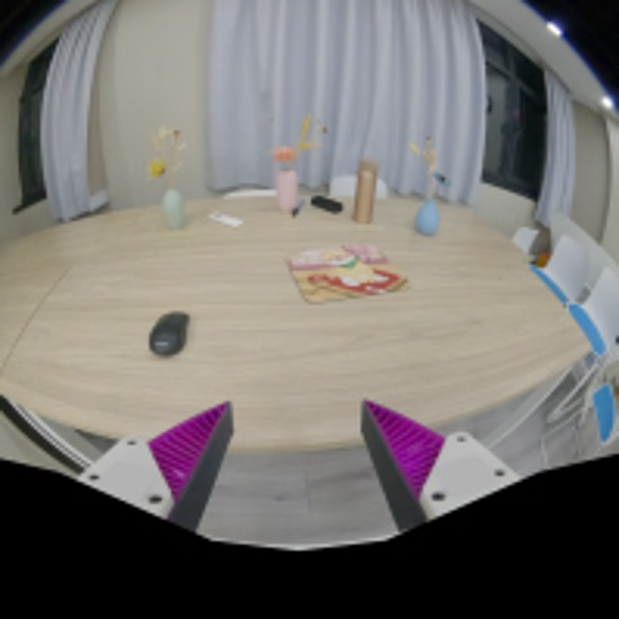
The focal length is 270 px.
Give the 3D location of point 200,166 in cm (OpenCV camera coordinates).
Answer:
(-59.2, -78.5, 125.9)

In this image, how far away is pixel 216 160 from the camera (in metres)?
1.20

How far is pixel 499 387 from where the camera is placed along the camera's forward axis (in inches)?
15.08

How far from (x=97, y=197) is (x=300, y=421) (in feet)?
5.30

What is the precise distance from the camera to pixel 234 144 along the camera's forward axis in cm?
119.1

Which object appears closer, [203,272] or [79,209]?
[203,272]

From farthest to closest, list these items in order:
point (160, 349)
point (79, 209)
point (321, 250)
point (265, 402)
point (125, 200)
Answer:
point (125, 200)
point (79, 209)
point (321, 250)
point (160, 349)
point (265, 402)

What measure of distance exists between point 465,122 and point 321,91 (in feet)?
3.06

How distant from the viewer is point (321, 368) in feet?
1.34

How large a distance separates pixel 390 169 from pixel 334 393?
58.69 inches

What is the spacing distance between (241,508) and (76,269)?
100.8 cm

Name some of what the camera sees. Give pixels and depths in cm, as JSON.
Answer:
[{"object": "pink cup", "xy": [287, 188], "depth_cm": 83.9}, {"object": "patterned mat", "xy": [343, 272], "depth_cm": 61.6}, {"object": "dark mouse", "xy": [166, 334], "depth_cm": 38.9}, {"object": "round light-wood table", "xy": [262, 346], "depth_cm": 43.3}, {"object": "brown bottle", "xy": [362, 191], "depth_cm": 79.2}]

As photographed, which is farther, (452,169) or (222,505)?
(452,169)

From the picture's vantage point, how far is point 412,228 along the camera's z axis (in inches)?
34.66

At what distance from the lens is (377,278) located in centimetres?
60.7

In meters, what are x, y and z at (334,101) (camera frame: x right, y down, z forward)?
(0.142, -1.083, 1.105)

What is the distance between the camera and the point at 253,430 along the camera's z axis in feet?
1.05

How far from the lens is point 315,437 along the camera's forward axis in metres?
0.32
